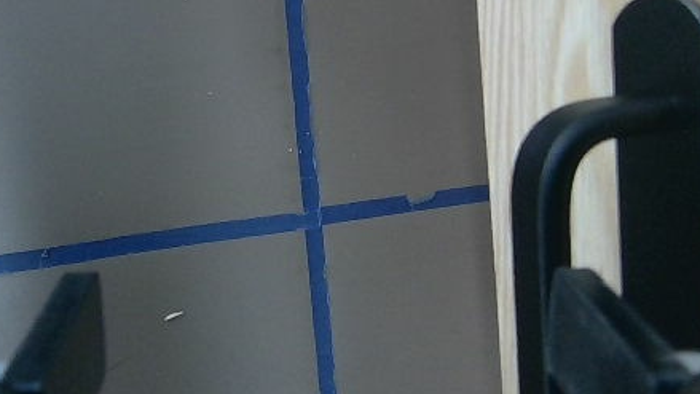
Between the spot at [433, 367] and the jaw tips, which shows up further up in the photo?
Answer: the jaw tips
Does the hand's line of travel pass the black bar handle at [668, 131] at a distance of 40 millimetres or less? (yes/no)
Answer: no
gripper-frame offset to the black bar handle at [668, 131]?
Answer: right 90 millimetres, up 26 millimetres, forward 42 millimetres
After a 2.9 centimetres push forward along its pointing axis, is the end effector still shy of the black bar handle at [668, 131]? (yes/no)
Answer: yes
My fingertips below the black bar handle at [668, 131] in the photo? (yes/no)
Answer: yes
